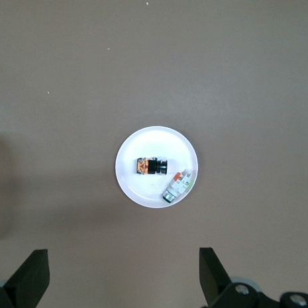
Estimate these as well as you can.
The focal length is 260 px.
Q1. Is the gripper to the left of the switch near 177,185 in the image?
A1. yes

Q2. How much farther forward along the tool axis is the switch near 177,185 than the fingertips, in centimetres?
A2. 39.4 cm

